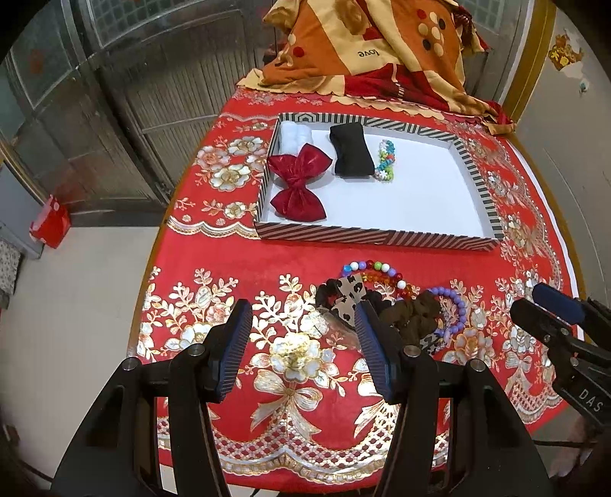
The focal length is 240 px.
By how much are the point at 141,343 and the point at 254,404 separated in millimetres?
147

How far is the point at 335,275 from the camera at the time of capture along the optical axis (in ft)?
0.84

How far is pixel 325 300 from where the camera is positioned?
23.3 centimetres

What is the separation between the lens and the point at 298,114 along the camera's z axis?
13.64 inches

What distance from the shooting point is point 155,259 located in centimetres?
25.7

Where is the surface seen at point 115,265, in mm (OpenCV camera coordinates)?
(-1228, 102, 1183)

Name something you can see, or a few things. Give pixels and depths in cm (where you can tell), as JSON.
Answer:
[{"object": "red bow", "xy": [300, 184], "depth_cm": 28.6}, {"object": "white roll", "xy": [294, 134], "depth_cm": 31.5}, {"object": "small colourful bracelet", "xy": [386, 161]}]

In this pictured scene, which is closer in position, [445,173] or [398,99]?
[445,173]

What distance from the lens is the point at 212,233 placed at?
0.28 metres

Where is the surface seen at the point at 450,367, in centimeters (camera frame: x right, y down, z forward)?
(5.6, 4.4, 6.8)

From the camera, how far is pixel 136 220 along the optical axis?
1.30m

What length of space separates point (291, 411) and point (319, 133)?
400 mm

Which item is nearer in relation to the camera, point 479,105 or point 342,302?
point 342,302

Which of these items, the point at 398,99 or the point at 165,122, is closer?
the point at 398,99

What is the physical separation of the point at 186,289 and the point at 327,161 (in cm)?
24.0

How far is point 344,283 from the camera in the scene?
0.21 metres

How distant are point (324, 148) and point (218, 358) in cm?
34.7

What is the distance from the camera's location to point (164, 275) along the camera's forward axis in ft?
0.82
